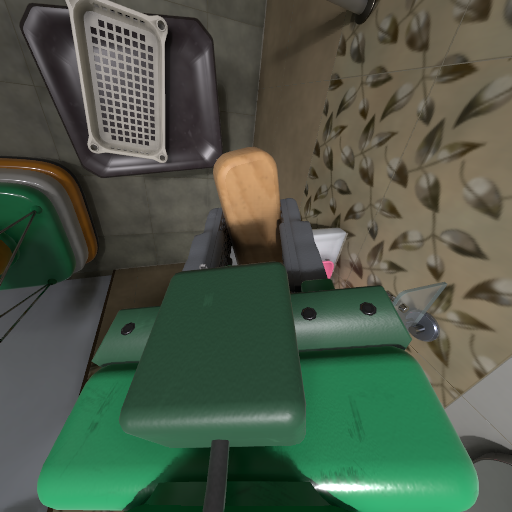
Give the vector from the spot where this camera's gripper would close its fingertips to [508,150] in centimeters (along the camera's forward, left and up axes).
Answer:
(12.7, -33.0, 11.2)

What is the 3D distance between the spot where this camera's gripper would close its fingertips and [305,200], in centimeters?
60.7

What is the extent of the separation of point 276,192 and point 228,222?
0.034 metres

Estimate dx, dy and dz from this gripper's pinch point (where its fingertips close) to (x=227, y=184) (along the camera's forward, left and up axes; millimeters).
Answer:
(-37, 15, 13)

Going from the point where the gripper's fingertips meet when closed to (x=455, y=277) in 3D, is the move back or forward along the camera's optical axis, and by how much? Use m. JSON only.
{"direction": "forward", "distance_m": 0.195}

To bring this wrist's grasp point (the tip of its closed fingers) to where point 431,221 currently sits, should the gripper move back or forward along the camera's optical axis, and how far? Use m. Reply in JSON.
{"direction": "forward", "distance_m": 0.220}

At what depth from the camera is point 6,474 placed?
0.553m

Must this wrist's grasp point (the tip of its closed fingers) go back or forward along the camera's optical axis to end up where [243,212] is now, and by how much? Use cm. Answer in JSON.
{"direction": "back", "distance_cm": 2.5}

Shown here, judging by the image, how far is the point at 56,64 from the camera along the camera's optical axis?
0.433m

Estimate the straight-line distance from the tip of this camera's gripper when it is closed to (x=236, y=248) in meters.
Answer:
0.026

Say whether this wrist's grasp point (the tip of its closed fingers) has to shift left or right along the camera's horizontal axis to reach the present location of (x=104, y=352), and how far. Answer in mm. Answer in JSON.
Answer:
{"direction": "left", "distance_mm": 47}

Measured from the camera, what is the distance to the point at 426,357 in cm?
40.6

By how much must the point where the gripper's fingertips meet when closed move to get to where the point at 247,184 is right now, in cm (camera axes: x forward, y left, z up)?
(-3.4, 0.4, 1.5)

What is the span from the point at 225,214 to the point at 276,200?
0.107 feet

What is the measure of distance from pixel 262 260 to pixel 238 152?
0.073 meters

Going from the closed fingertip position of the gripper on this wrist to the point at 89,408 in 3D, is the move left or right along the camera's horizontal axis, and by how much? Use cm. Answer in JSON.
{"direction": "left", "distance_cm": 4.2}

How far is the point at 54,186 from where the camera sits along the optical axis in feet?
2.474

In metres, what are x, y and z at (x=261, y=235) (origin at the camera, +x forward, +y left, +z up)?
(0.145, -0.004, 0.014)

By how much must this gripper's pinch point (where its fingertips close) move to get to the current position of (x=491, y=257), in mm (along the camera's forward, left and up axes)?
(153, -335, -28)

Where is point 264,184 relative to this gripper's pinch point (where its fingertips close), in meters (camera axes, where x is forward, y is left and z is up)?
(-0.030, -0.006, 0.016)
